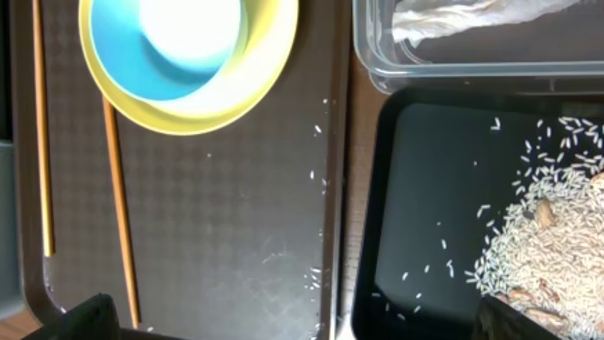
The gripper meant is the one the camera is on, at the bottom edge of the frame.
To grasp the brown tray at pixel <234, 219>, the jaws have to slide left.
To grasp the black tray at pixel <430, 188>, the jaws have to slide right.
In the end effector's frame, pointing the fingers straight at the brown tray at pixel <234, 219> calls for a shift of 4.8 cm to the left and 11.8 cm down.
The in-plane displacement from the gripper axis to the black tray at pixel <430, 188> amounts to 10.0 cm to the right and 7.5 cm down.
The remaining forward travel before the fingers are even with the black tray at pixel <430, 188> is 21.8 cm.
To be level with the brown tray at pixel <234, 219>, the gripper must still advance 24.6 cm.
